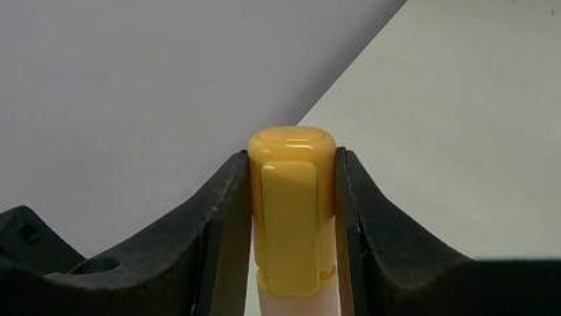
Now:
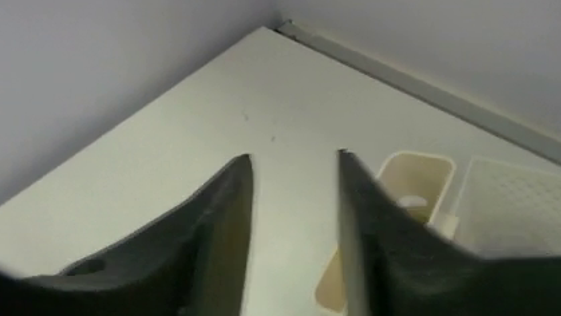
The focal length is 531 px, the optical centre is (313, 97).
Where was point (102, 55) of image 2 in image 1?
out of view
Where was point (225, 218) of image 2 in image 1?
on the gripper
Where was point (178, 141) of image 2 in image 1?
[448, 35]
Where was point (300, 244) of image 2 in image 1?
out of view
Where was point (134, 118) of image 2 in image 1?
[391, 25]
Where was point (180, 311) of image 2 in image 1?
on the gripper
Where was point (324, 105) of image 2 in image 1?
out of view
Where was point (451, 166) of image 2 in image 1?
out of view
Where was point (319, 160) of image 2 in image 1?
out of view
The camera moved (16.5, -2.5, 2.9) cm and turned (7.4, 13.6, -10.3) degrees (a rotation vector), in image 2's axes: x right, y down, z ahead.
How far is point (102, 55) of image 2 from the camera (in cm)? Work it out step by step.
Same point in image 1: out of view, so can't triangulate
Estimated depth ~ 62.9 cm
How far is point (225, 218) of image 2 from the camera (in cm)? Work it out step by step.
Same point in image 1: it moves with the camera, so can't triangulate
Estimated depth ~ 10.5 cm
